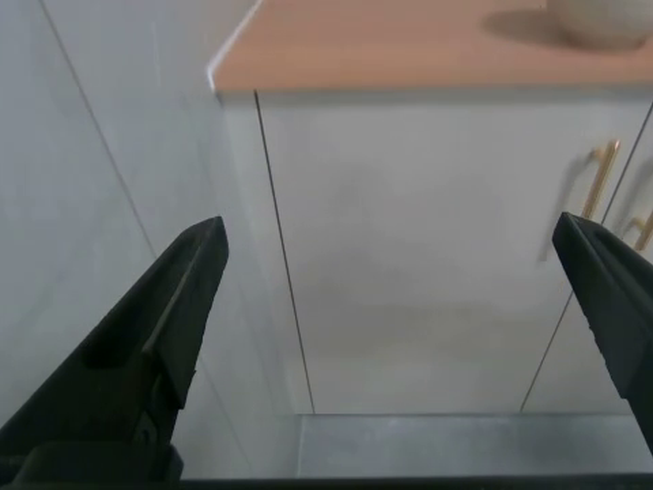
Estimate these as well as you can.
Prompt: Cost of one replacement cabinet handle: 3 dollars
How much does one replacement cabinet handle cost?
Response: One replacement cabinet handle costs 3 dollars.

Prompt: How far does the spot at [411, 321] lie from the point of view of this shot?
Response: 645 mm

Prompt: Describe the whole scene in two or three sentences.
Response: Two black gripper fingers reach in from the sides, facing a pale cabinet with gold-coloured handles. The cabinet has an orange-brown top with the base of a pale, rounded object resting on it. A light wall panel runs along the left side.

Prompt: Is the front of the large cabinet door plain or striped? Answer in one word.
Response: Plain

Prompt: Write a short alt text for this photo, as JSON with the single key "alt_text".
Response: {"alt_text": "Black gripper fingers in front of a pale cabinet with gold-coloured handles"}

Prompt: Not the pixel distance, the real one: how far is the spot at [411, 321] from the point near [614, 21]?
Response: 436 mm

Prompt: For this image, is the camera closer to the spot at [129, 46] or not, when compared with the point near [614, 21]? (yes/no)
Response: yes

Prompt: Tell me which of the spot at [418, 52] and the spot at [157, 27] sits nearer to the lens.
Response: the spot at [157, 27]

